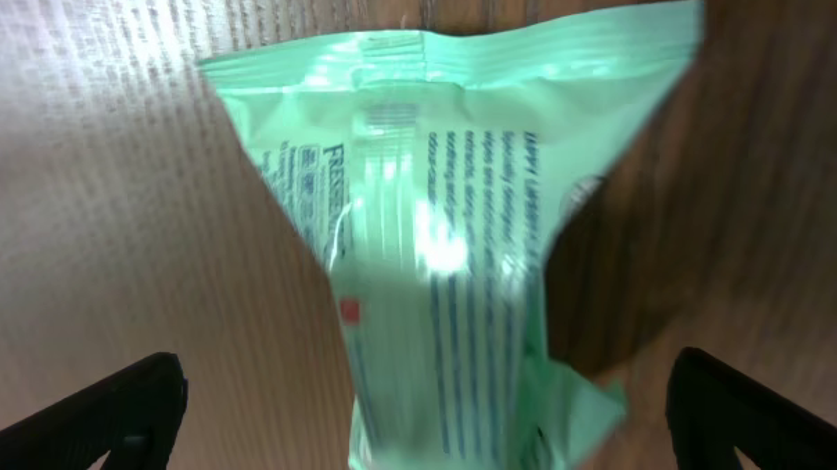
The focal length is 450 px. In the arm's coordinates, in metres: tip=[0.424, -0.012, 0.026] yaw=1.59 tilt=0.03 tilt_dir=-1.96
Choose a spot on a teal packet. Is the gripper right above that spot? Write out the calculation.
Teal packet: pixel (435, 142)
Where the gripper would land: (392, 380)
Gap right in the image ≈ 0.007 m
Gap up in the image ≈ 0.051 m
Image right, in the arm's axes = (cos(yaw), sin(yaw)) = (cos(1.59), sin(1.59)) = (-0.019, 1.000)
Image up, in the arm's axes = (-sin(yaw), cos(yaw)) = (-1.000, -0.019)
Move = gap right × image right + gap up × image up = 0.007 × (-0.019, 1.000) + 0.051 × (-1.000, -0.019) = (-0.051, 0.006) m
Goal = tip + move = (0.424, -0.012) + (-0.051, 0.006) = (0.373, -0.006) m
Length of the move = √((-0.051)² + 0.006²) = 0.051 m
Lined up (within 0.02 m)? 0.051 ≥ 0.02, so no
